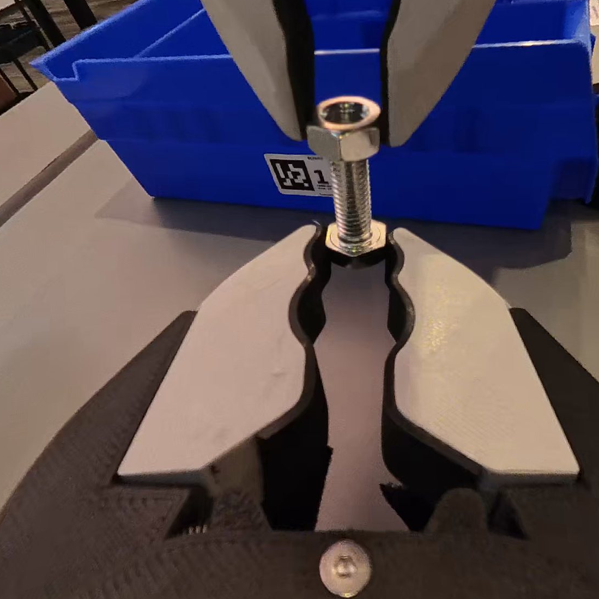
Q: Pixel [144, 163] is how far from the camera (millimeters)?
A: Roughly 300 mm.
Q: depth from camera for pixel [151, 325]
(Unit: millimeters)
A: Depth: 251 mm.
Q: Estimate how far pixel [387, 244] lies from pixel [112, 301] in the physical scene. (Unit: millimeters)
A: 201 mm or so.
Q: Compute the depth of pixel [387, 244] in camera coordinates. (Unit: millimeters)
A: Around 116 mm.
